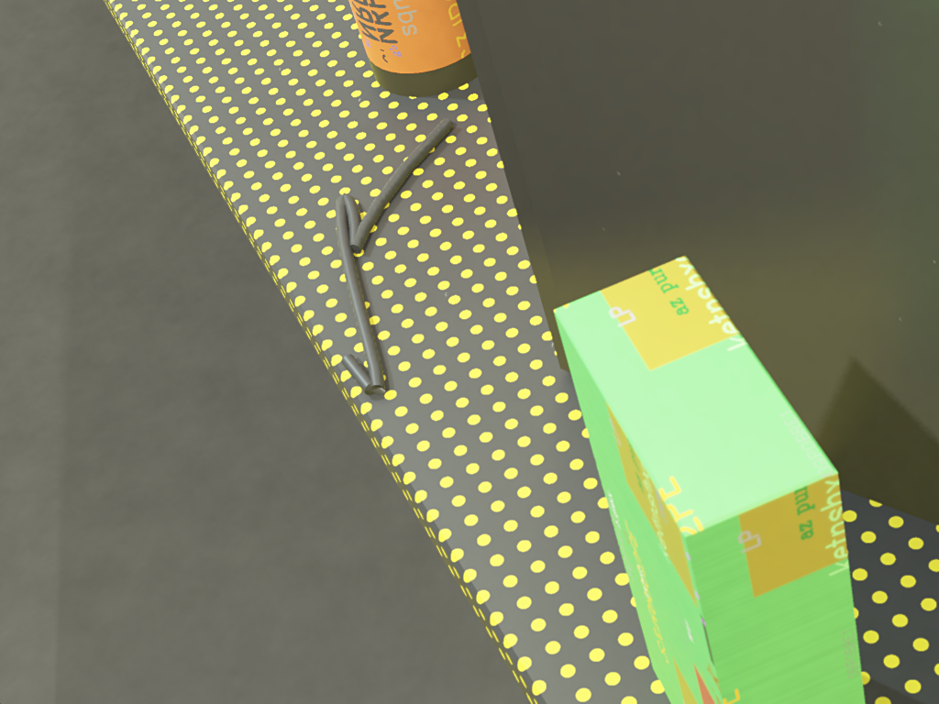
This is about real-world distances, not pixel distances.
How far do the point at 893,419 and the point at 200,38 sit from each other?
1.668 feet

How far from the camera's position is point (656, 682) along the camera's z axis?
1.823 ft

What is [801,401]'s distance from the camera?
1.873 ft

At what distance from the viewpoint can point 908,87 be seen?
0.441 metres

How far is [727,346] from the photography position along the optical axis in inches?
16.26

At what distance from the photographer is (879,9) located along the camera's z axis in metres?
0.428

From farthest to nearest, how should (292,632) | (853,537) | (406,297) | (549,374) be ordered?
(292,632) → (406,297) → (549,374) → (853,537)

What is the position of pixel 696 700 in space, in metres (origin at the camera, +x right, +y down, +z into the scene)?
(0.066, 0.102, 0.478)

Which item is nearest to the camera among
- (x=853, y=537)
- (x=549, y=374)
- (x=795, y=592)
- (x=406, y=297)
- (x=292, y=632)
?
(x=795, y=592)

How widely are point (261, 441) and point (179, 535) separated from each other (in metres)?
0.147

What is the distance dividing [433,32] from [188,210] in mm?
1454

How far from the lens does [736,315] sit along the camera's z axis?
0.559 m

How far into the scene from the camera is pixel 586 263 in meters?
0.592

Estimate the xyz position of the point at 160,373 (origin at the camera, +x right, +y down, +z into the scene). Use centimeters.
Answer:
(-37.5, 2.6, 198.7)

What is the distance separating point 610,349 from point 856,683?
11.4 centimetres

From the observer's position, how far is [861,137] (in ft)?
1.525

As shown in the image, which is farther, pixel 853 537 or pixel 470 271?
pixel 470 271

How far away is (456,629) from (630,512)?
1.192m

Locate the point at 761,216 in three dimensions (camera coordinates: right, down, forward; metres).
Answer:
(0.092, -0.043, 0.515)

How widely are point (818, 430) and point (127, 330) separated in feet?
5.196

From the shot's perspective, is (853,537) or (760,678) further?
(853,537)

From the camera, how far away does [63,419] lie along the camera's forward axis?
1.971m
